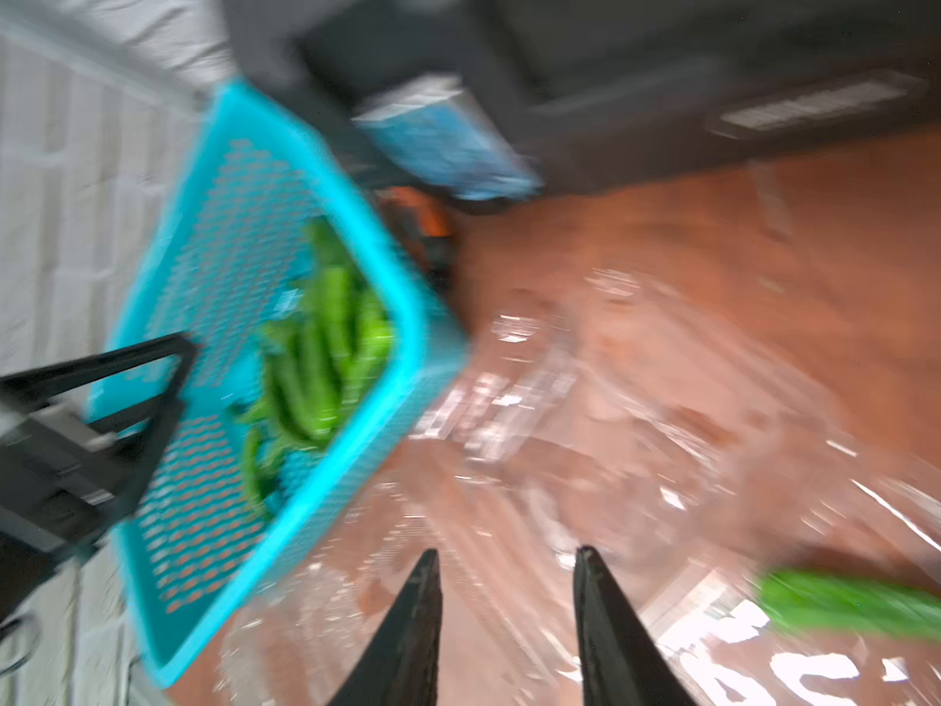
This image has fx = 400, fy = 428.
- To put the pepper at (x=803, y=599) dead centre, is aiming the camera a bit more to the left the correct fix?
- no
- If the robot grabbed at the view's centre and missed the pepper at (x=803, y=599), on which side of the pepper at (x=803, y=599) did that attempt land, right or left?
- left
